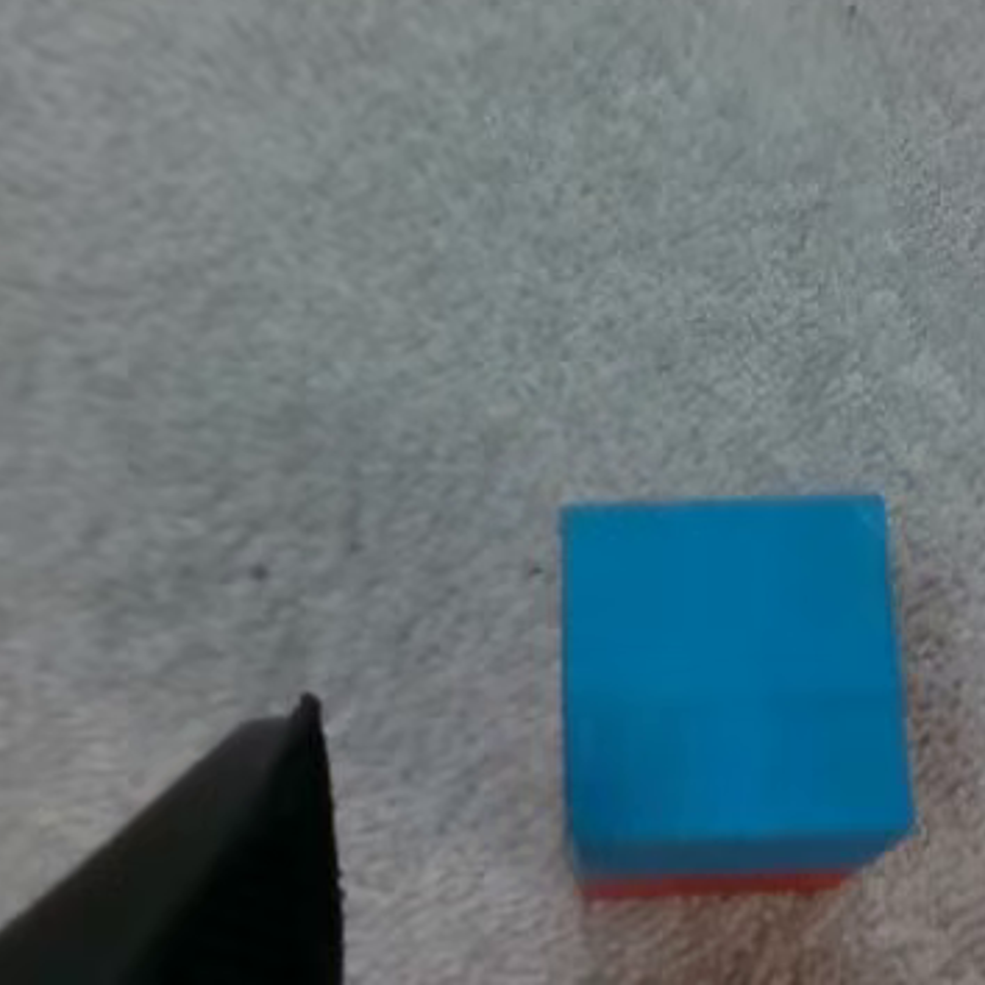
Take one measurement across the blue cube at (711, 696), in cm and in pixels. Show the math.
Physical span ~ 3.9 cm
Opposite edges: (565, 701), (902, 690)
Span in the image = sqrt((902 - 565)**2 + (701 - 690)**2) = 337 px
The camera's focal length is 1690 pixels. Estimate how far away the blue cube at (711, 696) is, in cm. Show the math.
Distance = focal length * physical span / span in the image = 1690 * 3.9 / 337 = 19.6 cm
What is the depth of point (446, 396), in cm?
29.3
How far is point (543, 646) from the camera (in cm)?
27.5
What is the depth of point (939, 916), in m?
0.261
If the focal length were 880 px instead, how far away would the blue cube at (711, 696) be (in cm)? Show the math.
Distance = focal length * physical span / span in the image = 880 * 3.9 / 337 = 10.2 cm
